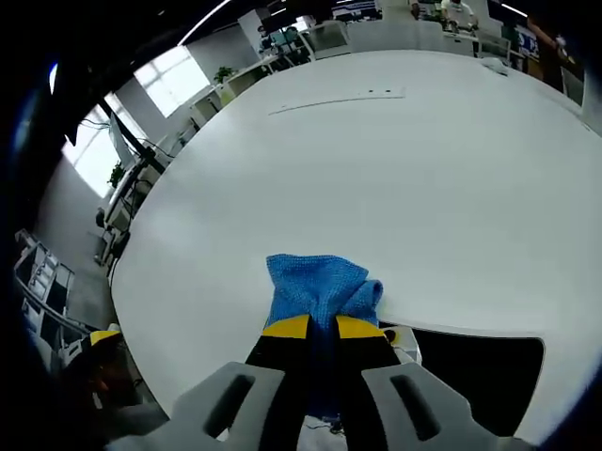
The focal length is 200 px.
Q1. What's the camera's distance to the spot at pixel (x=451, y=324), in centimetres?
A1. Estimated at 9.7cm.

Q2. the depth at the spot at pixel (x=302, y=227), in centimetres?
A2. Close to 18.3cm.

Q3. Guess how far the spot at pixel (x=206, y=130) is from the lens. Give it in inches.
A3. 22.3in or so.

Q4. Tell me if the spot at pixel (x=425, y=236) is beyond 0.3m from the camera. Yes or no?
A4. no

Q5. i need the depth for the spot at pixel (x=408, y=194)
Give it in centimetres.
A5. Around 16.2cm.

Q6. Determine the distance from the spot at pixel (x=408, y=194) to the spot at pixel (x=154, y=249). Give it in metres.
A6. Somewhere around 0.401m.

